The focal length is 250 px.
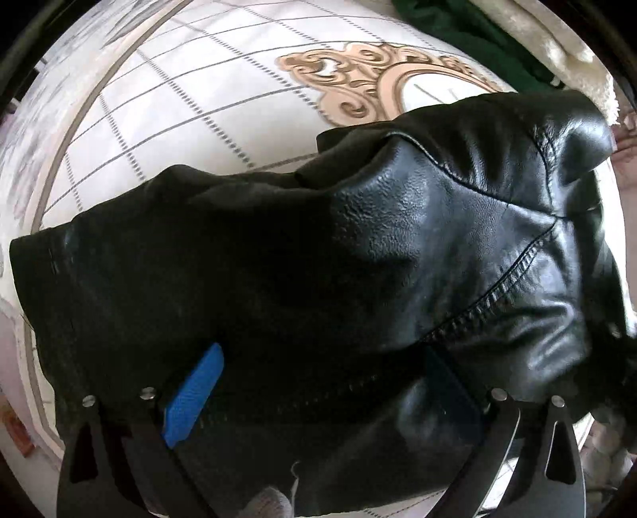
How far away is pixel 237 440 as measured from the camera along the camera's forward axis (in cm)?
9.1

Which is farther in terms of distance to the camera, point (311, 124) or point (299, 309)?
point (311, 124)

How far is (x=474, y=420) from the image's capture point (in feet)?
0.177

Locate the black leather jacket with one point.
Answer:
(398,259)

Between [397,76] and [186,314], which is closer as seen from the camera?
[186,314]

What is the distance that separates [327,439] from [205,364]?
65 mm

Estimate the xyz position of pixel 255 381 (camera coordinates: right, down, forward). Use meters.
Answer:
(-0.028, 0.050, 0.097)

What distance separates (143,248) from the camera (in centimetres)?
9.2

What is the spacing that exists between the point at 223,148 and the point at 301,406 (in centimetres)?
13.5

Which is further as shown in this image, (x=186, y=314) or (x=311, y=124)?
(x=311, y=124)

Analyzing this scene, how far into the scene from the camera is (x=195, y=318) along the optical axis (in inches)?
3.69

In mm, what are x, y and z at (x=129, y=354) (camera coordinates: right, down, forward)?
(-97, 44, 90)

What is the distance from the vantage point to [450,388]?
0.241 ft

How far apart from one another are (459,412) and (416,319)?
45mm

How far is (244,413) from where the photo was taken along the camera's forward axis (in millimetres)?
93

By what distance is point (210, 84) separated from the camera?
11.0cm

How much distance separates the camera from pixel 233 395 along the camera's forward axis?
3.72 inches

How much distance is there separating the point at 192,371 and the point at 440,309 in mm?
108
